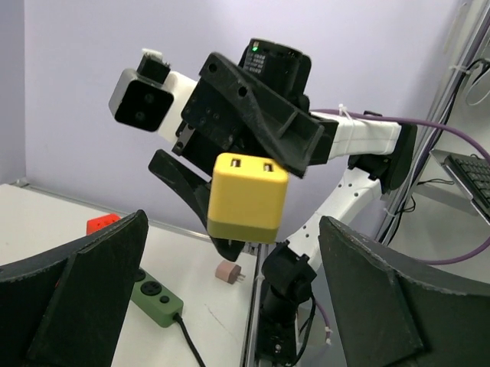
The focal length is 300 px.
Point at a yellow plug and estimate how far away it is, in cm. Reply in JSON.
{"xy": [249, 185], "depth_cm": 15.6}
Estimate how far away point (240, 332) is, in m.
0.524
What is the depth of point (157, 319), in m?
0.499
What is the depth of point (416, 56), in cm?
66.1
